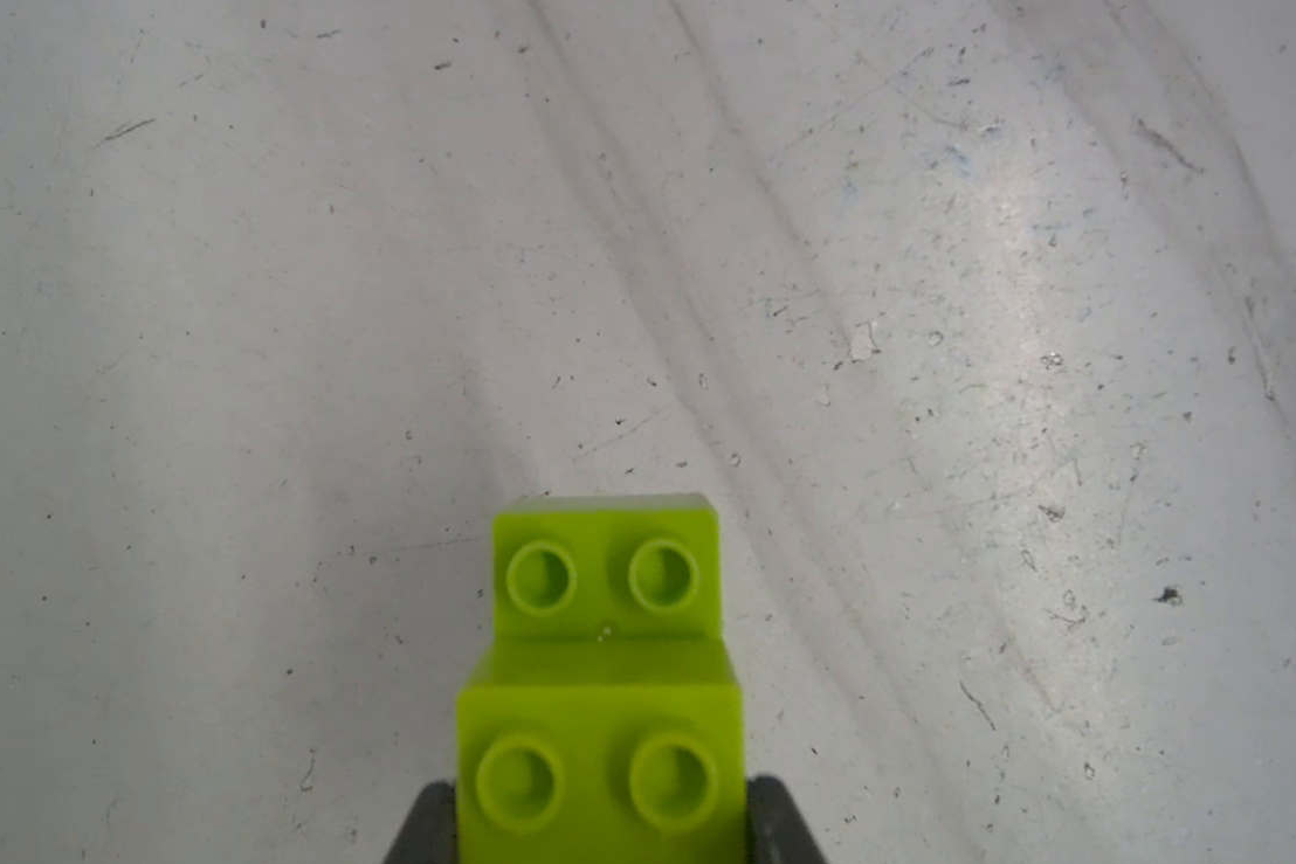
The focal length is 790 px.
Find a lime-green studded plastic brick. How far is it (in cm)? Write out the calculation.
Pixel: (601, 747)
Endpoints: (458, 785), (744, 780)
Size in the image = sqrt((744 - 458)**2 + (785 - 780)**2) = 286 px
Actual size ~ 3.0 cm
Distance from the camera = focal length * actual size / size in the image = 790 * 3.0 / 286 = 8.3 cm
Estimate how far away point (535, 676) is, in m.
0.09
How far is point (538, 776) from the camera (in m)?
0.08
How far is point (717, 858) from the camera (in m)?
0.08
